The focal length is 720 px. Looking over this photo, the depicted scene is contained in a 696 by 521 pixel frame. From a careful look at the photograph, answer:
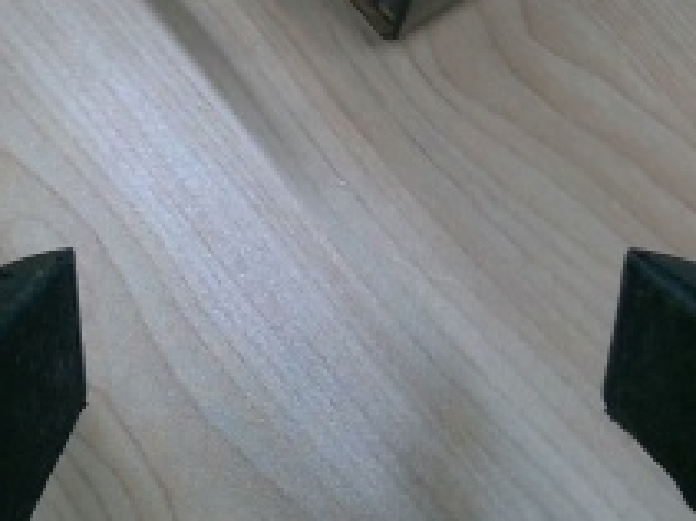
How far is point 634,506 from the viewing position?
0.458 feet

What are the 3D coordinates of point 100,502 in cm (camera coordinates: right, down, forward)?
(-4.4, 4.3, 12.4)

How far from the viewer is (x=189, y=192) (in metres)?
0.144

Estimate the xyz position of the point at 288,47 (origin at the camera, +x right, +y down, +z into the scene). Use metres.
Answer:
(-0.013, -0.047, 0.158)

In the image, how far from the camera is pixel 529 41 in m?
0.169

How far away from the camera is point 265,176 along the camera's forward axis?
0.485 feet

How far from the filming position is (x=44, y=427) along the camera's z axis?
82 millimetres

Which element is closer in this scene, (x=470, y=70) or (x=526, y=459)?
(x=526, y=459)

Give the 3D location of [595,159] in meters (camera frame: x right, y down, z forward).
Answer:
(0.054, -0.022, 0.162)

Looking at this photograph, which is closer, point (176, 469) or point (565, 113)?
point (176, 469)

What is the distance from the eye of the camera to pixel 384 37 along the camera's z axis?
6.31 inches

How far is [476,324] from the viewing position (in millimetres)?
146

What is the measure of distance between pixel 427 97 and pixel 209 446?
0.087 m

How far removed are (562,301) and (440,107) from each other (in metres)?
0.049

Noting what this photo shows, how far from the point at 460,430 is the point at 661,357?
5.4cm

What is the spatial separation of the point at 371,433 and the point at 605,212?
0.229 ft

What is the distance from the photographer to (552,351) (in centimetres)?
14.6

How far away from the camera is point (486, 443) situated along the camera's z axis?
0.455 feet

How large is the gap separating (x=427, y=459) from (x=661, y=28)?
11.7 cm

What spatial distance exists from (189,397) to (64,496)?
2.7 centimetres

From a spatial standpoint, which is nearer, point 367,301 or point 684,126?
point 367,301
